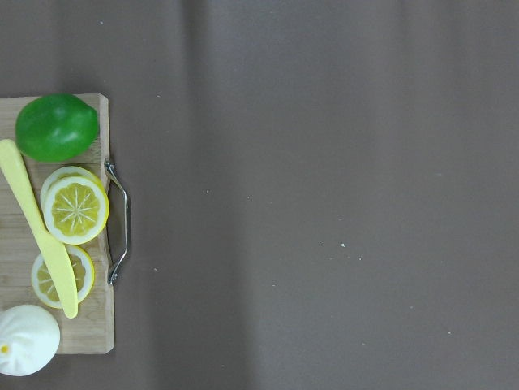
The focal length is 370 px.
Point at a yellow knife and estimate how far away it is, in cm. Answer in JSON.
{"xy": [53, 249], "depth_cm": 33.4}
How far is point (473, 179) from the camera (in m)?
0.34
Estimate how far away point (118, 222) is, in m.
0.36
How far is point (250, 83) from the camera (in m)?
0.35
